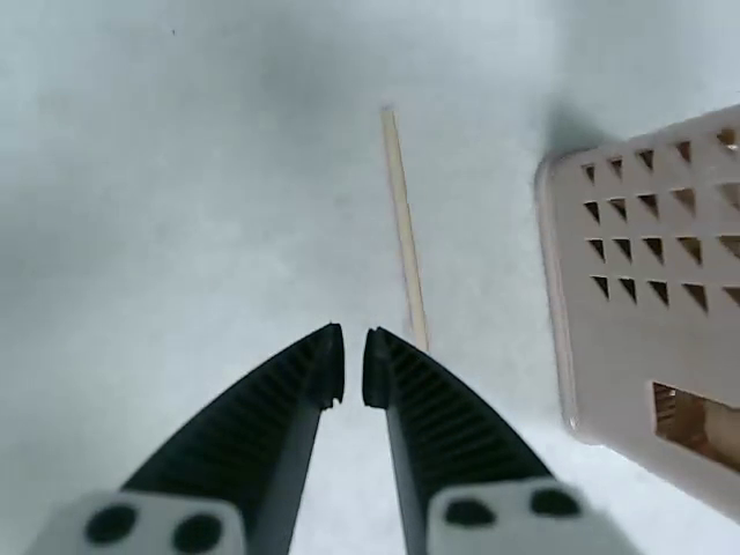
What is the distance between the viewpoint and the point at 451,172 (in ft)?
0.819

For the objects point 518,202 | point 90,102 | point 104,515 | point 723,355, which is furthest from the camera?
point 518,202

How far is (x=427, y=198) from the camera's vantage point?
0.806ft

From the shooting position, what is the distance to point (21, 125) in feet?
0.654

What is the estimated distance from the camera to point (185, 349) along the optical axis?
0.214m

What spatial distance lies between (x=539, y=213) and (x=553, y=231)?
14 millimetres

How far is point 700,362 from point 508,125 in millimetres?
139

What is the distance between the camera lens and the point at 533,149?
0.867 ft

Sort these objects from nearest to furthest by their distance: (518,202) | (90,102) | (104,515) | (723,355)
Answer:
1. (104,515)
2. (723,355)
3. (90,102)
4. (518,202)

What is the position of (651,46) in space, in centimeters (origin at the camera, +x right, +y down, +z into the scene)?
(16.2, -12.6, 29.6)

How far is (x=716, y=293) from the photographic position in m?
0.169

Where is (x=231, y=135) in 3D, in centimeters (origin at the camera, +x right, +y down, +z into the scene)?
(-5.5, -5.7, 22.2)

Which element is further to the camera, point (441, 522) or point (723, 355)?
point (723, 355)

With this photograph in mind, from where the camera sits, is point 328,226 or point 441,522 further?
point 328,226

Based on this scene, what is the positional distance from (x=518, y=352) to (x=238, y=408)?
18.3 centimetres

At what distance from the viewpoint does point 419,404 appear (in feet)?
0.347

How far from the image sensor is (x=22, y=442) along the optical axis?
198mm

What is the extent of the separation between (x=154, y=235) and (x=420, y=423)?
0.153m

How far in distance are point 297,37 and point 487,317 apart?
0.156 meters

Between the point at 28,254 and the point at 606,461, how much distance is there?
28.1 centimetres

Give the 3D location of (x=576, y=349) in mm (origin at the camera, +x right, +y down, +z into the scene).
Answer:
(98, 37, 243)

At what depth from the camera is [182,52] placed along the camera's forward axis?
0.718ft

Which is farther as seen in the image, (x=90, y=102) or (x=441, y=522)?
(x=90, y=102)
